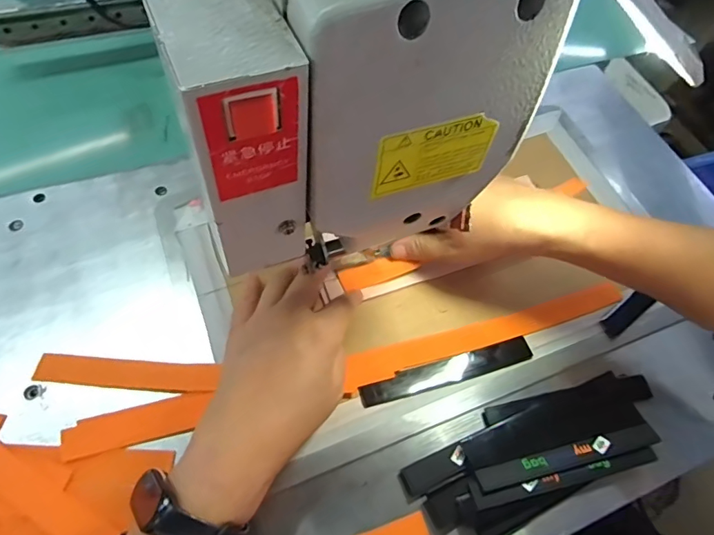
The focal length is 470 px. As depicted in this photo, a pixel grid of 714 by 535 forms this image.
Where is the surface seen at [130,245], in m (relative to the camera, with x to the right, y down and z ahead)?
(-0.189, -0.018, 0.388)

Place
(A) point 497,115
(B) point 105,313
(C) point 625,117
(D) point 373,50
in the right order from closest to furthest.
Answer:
(D) point 373,50, (A) point 497,115, (B) point 105,313, (C) point 625,117

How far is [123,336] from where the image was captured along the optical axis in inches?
13.78

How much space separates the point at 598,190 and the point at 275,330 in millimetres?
348

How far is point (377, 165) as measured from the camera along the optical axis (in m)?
0.205

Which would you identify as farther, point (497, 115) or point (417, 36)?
point (497, 115)

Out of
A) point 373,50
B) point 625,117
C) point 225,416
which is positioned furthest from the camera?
point 625,117

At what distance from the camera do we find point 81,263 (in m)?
0.376

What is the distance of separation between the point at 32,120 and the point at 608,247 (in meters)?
0.502

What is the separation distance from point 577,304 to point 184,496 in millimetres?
322

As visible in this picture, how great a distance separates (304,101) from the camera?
168mm

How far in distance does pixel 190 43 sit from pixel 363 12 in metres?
0.058

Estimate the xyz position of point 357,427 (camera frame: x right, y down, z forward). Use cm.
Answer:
(0.0, 11.3, 32.9)

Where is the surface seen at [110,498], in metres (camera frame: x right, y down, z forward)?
(-0.155, 0.145, 0.294)

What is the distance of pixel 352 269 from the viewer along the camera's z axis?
0.381m

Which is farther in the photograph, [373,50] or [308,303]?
[308,303]

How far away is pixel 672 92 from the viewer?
4.535 feet

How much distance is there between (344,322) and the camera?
0.318 m

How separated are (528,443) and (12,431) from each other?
0.351m

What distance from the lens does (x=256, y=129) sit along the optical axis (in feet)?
0.540

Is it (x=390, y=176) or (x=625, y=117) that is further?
(x=625, y=117)

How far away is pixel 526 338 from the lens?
0.375 meters

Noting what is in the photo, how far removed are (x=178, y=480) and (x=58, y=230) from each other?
24.8 centimetres
